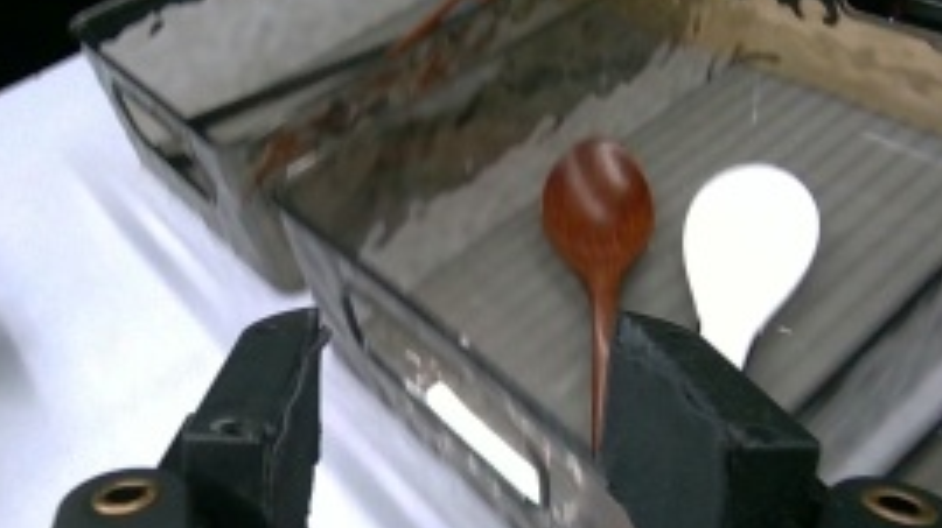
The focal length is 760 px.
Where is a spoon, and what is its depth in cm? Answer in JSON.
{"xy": [751, 232], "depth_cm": 26.0}
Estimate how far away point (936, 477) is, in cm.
21.1
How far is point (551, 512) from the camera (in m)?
0.188
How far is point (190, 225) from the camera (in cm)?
35.5
